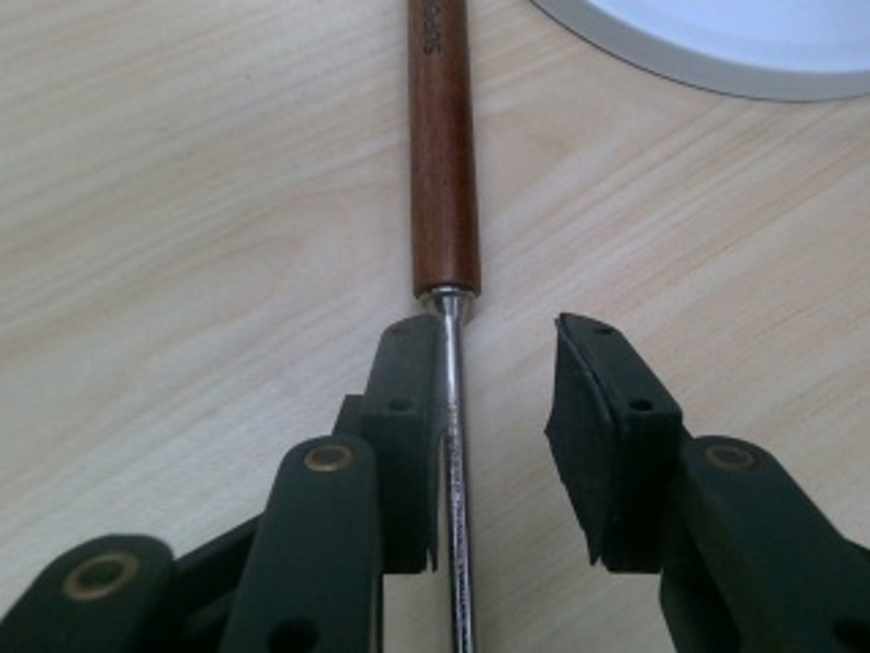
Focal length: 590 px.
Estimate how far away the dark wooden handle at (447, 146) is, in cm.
15.7
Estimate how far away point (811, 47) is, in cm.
17.8
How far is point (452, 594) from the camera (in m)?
0.13
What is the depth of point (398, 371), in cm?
8.5
